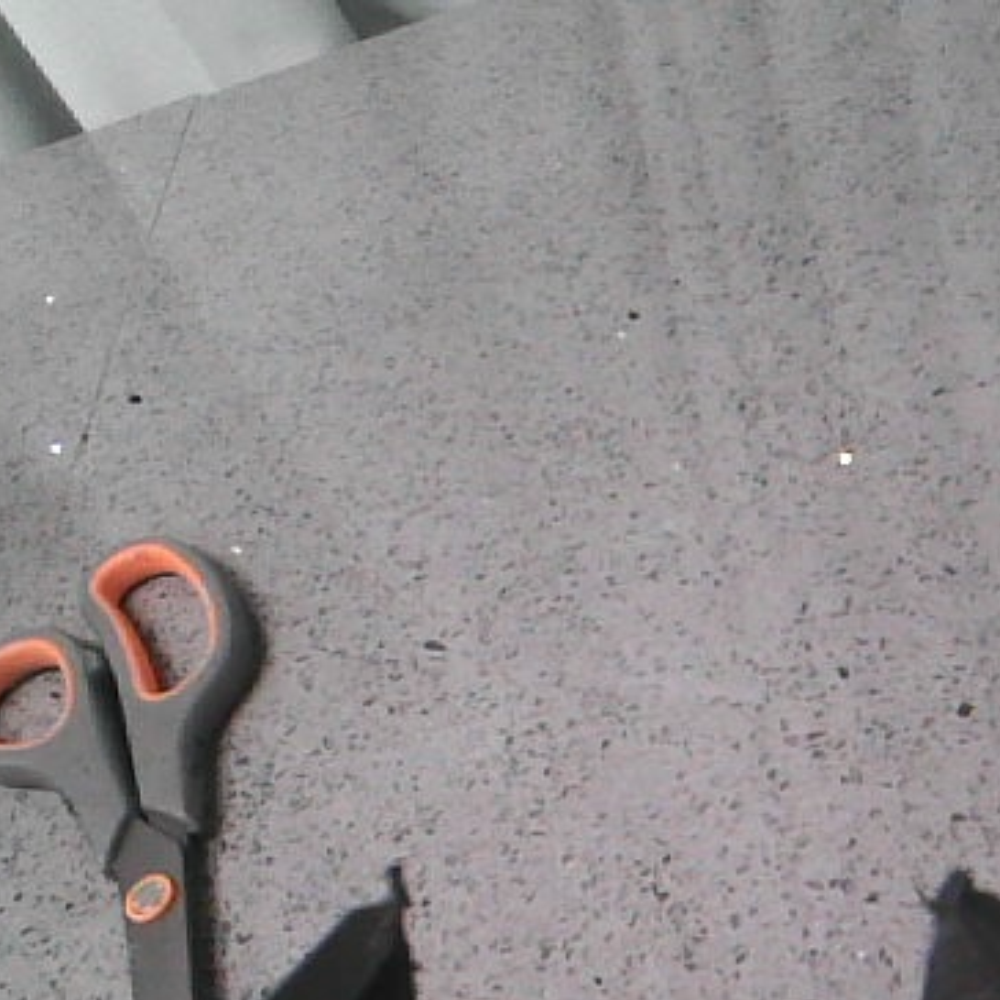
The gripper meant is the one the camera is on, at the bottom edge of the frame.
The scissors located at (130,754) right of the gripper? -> no
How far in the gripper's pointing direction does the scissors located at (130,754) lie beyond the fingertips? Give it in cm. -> 19.0
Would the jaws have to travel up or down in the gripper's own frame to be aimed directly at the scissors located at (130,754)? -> down
